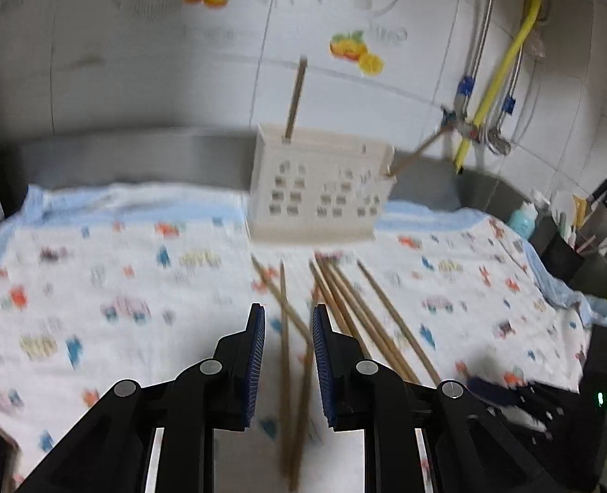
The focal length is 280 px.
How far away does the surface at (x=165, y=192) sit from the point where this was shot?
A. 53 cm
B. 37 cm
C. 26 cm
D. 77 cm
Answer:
B. 37 cm
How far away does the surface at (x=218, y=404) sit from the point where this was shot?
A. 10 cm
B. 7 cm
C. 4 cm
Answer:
B. 7 cm
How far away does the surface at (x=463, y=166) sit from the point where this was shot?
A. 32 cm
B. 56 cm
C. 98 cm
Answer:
B. 56 cm
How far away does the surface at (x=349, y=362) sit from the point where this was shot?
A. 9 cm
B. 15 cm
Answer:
A. 9 cm
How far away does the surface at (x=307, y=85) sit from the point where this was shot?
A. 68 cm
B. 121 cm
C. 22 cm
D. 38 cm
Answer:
D. 38 cm
